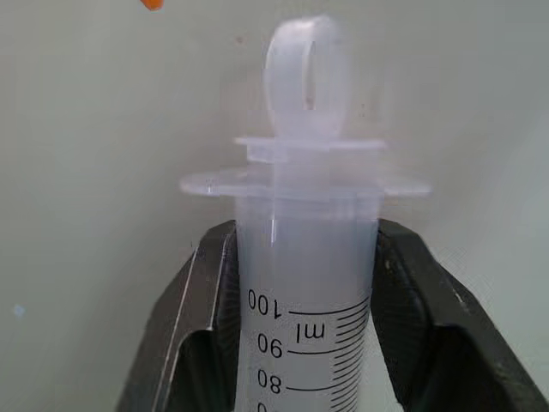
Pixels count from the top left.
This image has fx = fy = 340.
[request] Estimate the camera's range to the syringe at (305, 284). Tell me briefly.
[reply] Roughly 7.6 cm from the viewpoint.
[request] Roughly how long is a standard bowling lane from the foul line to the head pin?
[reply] About 18 metres (60 feet)
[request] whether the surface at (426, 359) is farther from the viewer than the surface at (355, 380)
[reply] No.
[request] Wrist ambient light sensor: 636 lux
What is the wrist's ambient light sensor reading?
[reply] The wrist's ambient light sensor reads 636 lux.
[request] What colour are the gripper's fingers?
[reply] The gripper's fingers are black.
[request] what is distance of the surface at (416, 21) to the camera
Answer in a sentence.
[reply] It's about 9.0 cm away.
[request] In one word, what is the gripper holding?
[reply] Syringe
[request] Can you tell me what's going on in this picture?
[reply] A large translucent plastic syringe with black volume markings sits between two dark gripper fingers above a plain pale surface.
